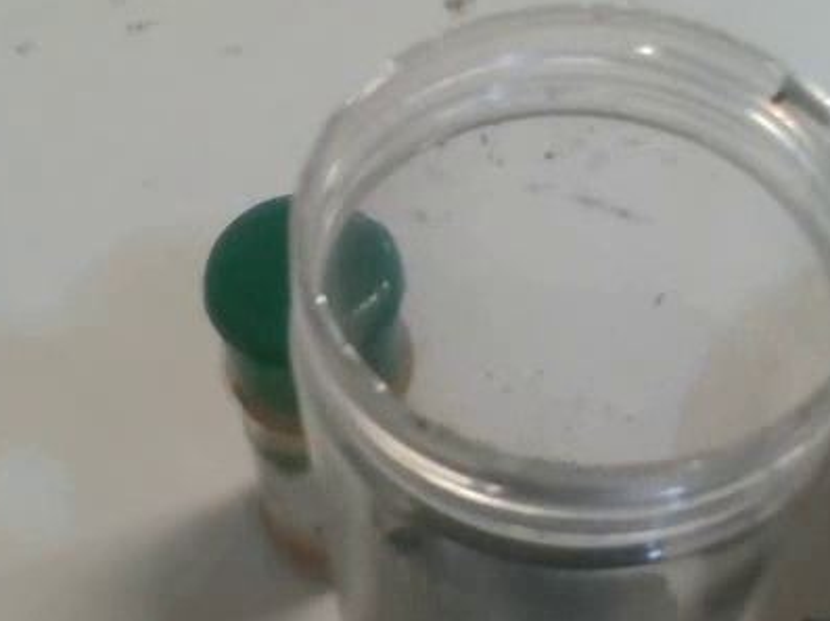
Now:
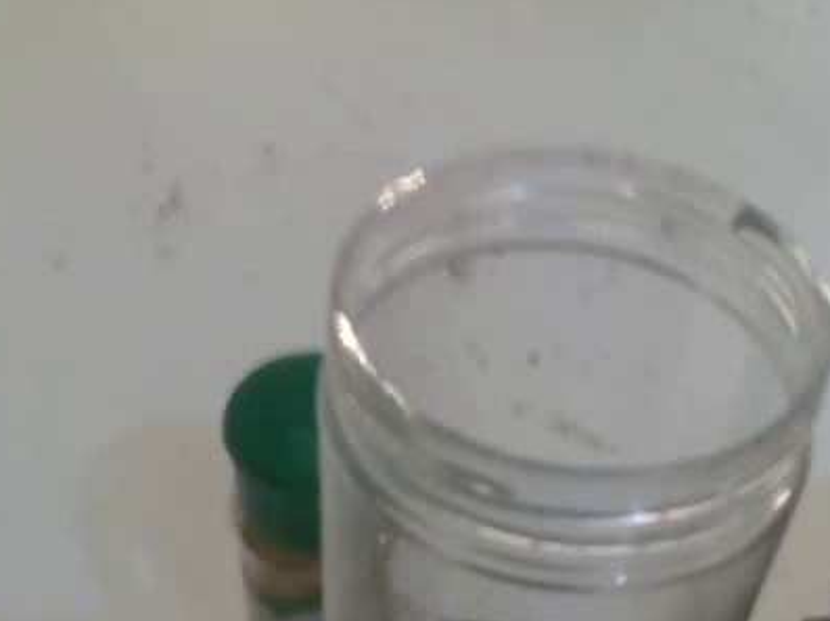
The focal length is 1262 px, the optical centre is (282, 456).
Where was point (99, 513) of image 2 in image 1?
[92, 343]
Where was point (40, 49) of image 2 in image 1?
out of view
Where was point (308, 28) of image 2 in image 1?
out of view
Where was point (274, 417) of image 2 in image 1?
[260, 282]
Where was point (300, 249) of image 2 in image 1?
[287, 12]
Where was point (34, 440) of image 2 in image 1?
[16, 263]
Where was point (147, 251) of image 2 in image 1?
[118, 27]
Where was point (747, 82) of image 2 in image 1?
out of view
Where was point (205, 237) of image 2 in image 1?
[181, 4]
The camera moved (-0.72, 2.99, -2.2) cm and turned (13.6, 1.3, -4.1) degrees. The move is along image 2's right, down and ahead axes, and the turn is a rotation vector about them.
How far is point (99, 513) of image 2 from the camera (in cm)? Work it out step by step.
In image 1: (92, 343)
Lens distortion: small
With the camera's turn undone = (92, 343) rotated by (-13.6, -1.3, 4.1) degrees = (59, 630)
Parallax in y = 630 - 513 = 117 px
Pixels from centre = 630 - 456 = 174 px
Depth = (focal length × move down - pixels from centre × move ahead) / parallax = (1262 × 2.99 - 174 × (-2.2)) / 117 = (3773.38 - (-382.8)) / 117 = 4156.18 / 117 = 35.5 cm
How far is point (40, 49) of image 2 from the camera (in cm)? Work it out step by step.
In image 1: out of view, so can't triangulate
Depth by eye ≈ 52.0 cm
